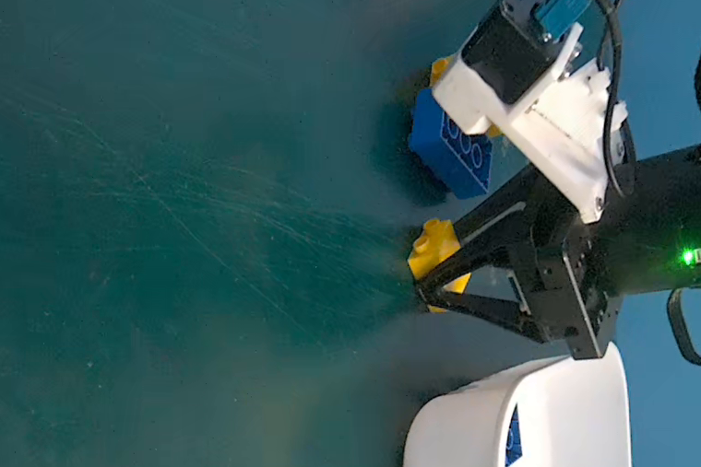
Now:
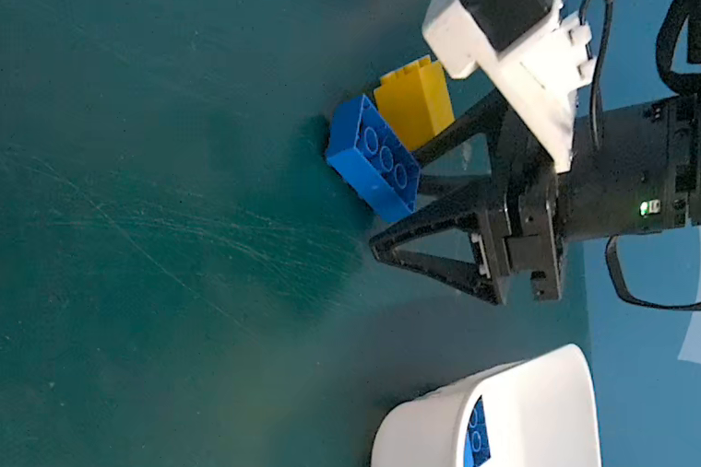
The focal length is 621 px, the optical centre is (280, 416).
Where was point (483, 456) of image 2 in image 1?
[515, 454]
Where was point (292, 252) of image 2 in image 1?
[333, 236]
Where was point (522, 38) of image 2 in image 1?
moved
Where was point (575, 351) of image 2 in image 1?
[611, 349]
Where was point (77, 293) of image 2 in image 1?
[117, 269]
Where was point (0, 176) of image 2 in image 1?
[42, 141]
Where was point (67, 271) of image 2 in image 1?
[108, 245]
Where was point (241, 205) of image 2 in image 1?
[284, 184]
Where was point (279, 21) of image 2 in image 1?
out of view
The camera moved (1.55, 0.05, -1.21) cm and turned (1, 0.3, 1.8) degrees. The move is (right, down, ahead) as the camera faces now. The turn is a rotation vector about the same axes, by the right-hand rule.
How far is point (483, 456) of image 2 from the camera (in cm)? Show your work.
Match in image 1: (515, 454)
Lens distortion: small
With the camera's turn undone = (515, 454) rotated by (-1, -0.3, -1.8) degrees = (513, 457)
Shift in x = 513 - 483 = 30 px
Pixels from centre = 513 - 280 = 233 px
Depth = (focal length * move right - pixels from centre * move ahead) / shift = (621 * 1.55 - 233 * (-1.21)) / 30 = (962.55 - (-281.93)) / 30 = 1244.48 / 30 = 41.5 cm
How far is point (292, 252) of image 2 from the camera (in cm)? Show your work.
Match in image 1: (333, 236)
Lens distortion: small, but non-square pixels can throw off triangulation
Depth ~ 31.5 cm
